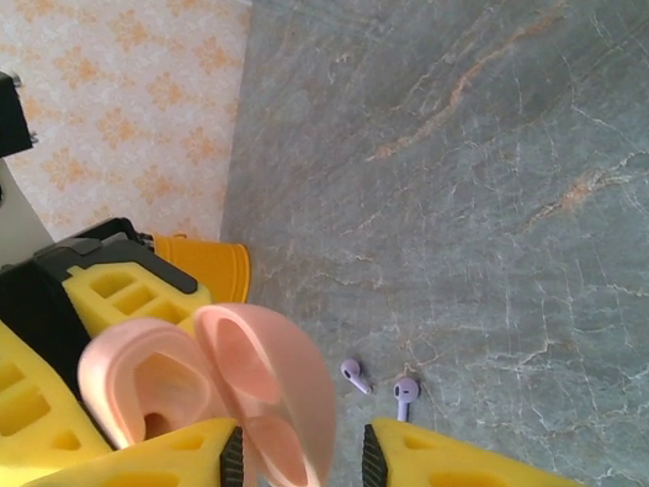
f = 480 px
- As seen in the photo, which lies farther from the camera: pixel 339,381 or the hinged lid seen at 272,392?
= pixel 339,381
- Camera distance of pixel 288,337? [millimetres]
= 99
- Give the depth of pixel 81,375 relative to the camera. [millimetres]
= 92
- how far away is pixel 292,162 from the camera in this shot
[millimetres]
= 518
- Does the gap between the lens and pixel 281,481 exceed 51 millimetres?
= Yes.
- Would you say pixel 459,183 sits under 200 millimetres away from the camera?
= No.
